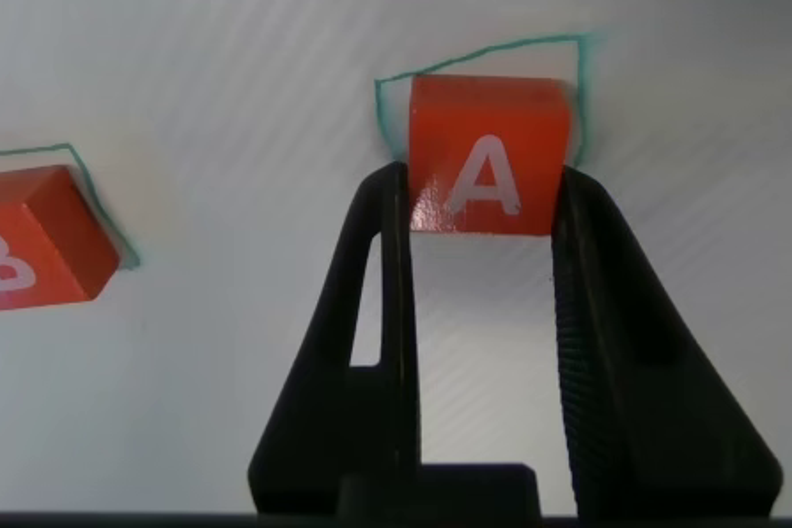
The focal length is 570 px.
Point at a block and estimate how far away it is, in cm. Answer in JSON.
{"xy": [6, 227], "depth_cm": 12.0}
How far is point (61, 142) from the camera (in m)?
0.125
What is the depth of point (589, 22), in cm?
10.8
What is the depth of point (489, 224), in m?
0.119
